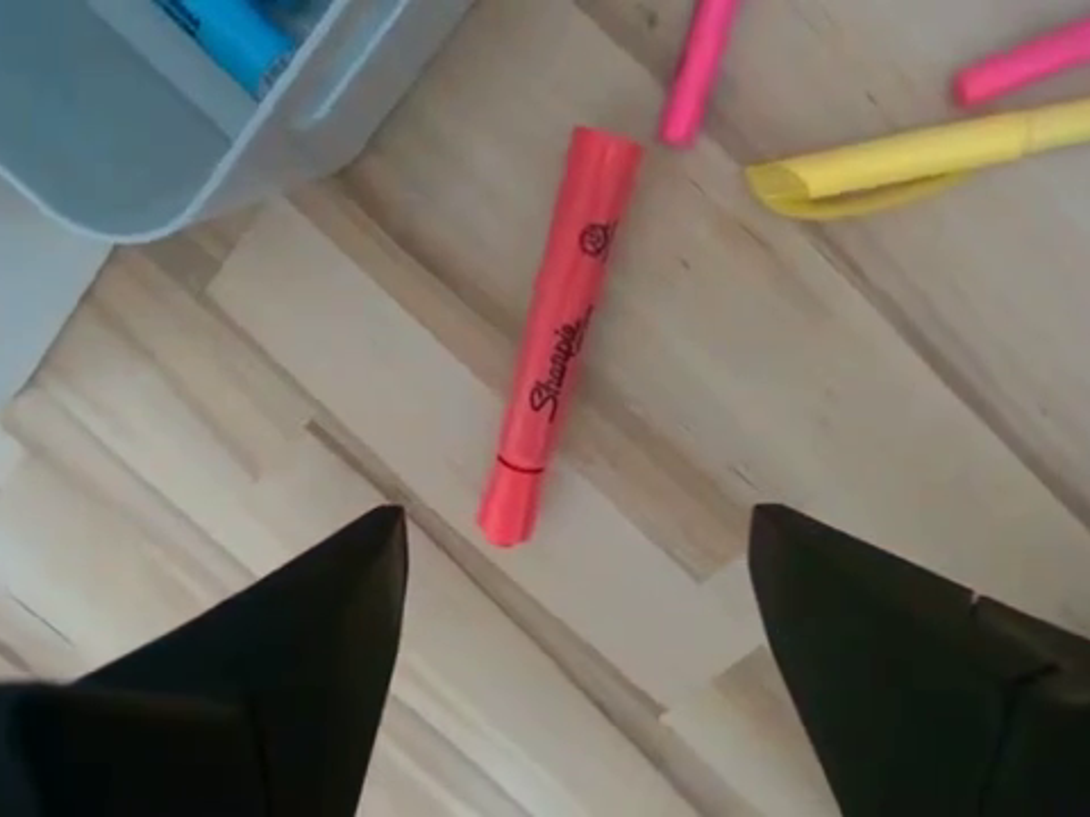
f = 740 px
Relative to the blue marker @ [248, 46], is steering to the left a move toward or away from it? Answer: toward
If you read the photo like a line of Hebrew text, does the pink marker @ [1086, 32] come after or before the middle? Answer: before
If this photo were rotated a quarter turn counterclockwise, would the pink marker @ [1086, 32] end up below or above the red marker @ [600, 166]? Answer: above
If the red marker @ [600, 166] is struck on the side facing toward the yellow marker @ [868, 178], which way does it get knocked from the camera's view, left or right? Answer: left
